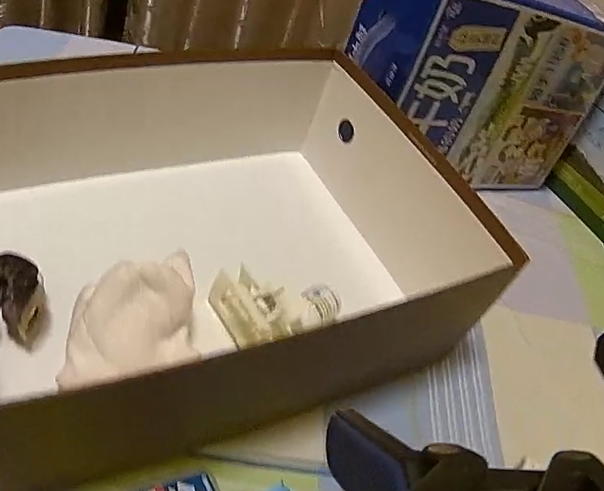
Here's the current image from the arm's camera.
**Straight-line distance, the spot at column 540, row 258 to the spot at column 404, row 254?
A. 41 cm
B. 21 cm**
B.

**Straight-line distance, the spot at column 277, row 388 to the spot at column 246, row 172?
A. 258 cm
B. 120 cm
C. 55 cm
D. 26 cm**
D.

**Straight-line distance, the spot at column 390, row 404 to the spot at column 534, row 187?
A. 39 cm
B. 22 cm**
A.

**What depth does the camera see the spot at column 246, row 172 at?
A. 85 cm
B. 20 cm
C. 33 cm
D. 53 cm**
D.

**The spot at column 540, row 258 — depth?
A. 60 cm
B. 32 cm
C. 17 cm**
A.

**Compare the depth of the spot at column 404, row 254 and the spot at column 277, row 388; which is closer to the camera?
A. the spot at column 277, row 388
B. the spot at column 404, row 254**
A.

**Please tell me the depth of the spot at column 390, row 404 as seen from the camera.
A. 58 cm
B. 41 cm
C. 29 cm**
B.

